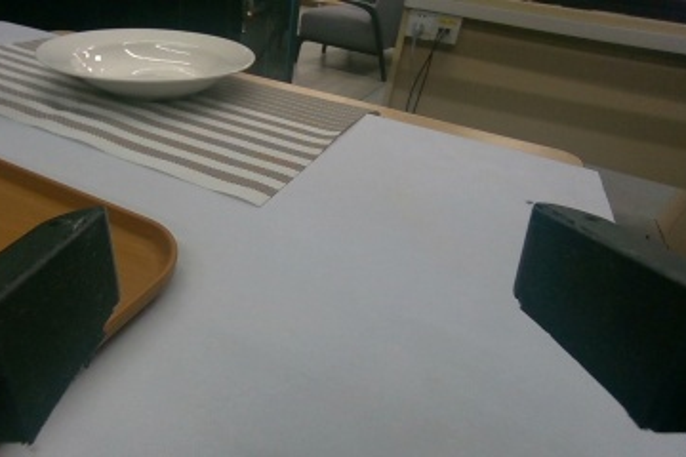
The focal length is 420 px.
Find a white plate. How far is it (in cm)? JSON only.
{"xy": [140, 61], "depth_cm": 47.5}
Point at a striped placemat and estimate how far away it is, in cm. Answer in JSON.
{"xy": [235, 138], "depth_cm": 34.8}
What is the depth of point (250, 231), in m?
0.242
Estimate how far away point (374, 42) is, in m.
2.879
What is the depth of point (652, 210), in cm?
185.1
